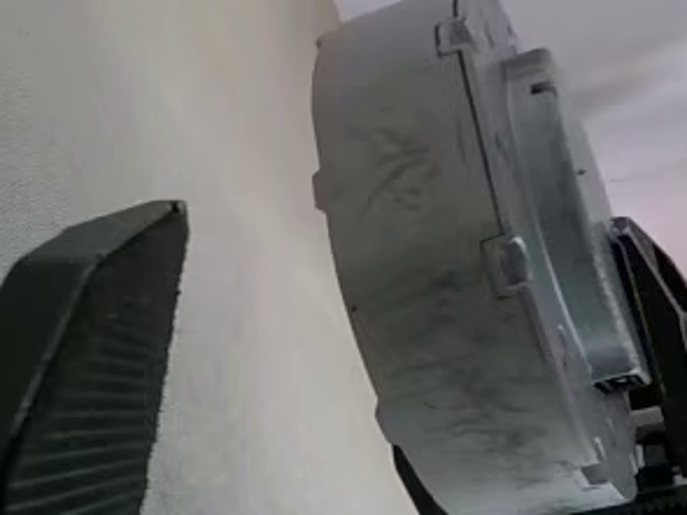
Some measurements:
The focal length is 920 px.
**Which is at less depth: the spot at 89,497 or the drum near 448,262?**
spot at 89,497

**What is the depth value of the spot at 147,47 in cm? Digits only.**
29.3

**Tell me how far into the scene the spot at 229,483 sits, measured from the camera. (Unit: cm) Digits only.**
27.6

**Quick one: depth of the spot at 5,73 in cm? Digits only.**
20.2

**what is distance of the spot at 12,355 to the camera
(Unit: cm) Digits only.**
6.9

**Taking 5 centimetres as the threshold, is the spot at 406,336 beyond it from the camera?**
Yes.

